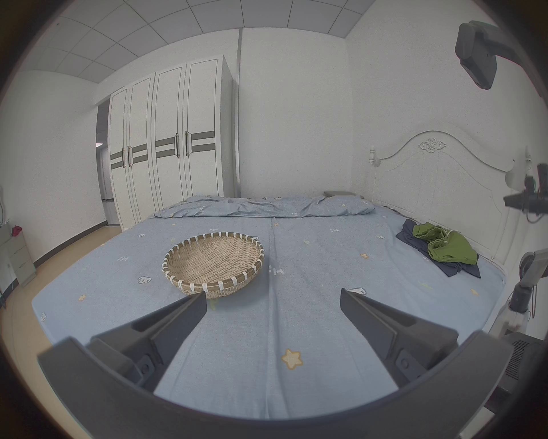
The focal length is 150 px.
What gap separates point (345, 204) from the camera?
0.981 meters

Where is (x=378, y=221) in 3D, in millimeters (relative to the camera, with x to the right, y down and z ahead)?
(665, 8, 821)

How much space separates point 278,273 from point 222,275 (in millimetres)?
156

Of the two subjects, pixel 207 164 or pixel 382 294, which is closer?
pixel 382 294

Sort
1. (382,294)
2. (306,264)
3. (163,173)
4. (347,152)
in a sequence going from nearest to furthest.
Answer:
(382,294) < (306,264) < (163,173) < (347,152)

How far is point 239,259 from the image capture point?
45.5 cm

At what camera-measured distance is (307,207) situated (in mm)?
955

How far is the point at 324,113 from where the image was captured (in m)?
1.626

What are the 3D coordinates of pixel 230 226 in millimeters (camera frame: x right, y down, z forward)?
(-227, 35, 754)

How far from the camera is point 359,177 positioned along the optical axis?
5.513 ft

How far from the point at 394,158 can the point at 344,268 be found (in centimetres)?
123.0

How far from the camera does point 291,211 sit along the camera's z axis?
3.024ft

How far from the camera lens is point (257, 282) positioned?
1.210 feet

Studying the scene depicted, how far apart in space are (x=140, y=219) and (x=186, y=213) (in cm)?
114.5

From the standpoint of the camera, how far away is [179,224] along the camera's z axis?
783mm

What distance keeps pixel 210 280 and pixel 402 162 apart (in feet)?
4.891

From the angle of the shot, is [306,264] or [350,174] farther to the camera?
[350,174]

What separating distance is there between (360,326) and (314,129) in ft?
6.884

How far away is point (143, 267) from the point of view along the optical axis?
386mm

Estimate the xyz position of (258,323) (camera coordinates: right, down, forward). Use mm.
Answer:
(-31, 203, 254)

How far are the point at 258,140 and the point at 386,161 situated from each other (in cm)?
145.1

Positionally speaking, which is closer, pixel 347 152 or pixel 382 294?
pixel 382 294

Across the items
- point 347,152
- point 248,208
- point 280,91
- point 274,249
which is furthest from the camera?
point 347,152
